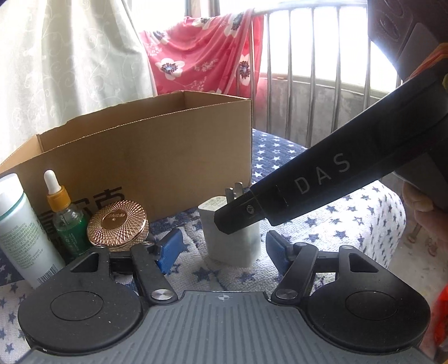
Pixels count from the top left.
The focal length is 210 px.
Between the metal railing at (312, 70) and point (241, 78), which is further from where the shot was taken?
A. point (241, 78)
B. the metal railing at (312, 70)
A
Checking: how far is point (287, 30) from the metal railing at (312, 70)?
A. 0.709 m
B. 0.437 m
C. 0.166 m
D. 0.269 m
D
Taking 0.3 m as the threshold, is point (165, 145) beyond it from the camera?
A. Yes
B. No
B
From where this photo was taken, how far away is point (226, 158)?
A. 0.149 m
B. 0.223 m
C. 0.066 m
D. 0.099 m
B
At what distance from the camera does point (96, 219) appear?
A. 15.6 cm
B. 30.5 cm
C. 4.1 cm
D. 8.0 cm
A
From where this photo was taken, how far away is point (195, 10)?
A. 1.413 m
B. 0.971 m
A
